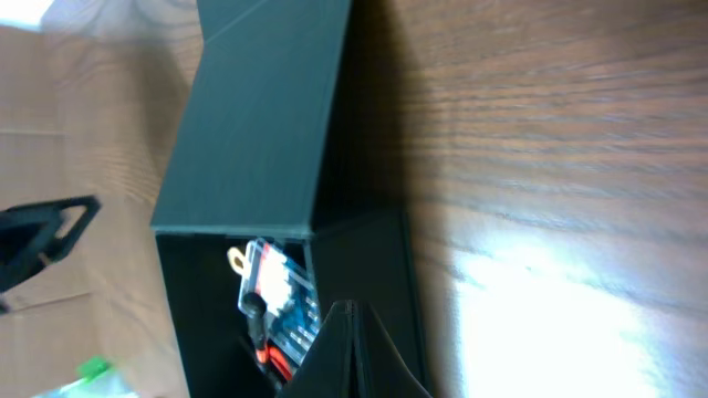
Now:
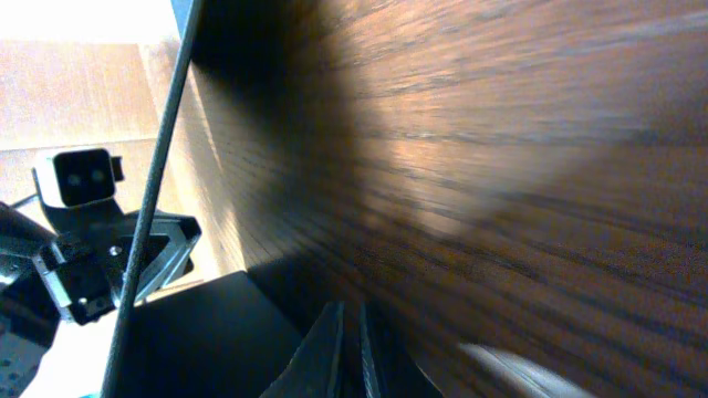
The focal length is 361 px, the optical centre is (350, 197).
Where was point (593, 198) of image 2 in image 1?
[491, 71]
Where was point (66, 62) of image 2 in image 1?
out of view
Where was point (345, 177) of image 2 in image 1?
[390, 92]
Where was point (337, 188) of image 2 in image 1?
[382, 100]
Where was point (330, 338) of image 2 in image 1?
on the gripper
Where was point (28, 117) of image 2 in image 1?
out of view
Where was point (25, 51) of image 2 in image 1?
out of view
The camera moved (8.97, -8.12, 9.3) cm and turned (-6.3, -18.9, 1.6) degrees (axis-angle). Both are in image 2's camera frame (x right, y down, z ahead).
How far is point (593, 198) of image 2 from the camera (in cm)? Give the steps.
Match in image 1: (491, 71)
Lens distortion: small
Without the rotation = (491, 71) rotated by (6.3, 18.9, -1.6) degrees = (664, -18)
Disparity in y = -18 - 198 = -216 px
Pixels from centre = -18 - 197 = -215 px
Depth = (focal length × move down - pixels from centre × move ahead) / disparity = (361 × (-8.12) - (-215) × 9.3) / (-216) = (-2931.32 - (-1999.5)) / (-216) = -931.82 / (-216) = 4.3 cm
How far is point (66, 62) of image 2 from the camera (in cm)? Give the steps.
Match in image 1: out of view, so can't triangulate
Depth by eye ≈ 76.6 cm
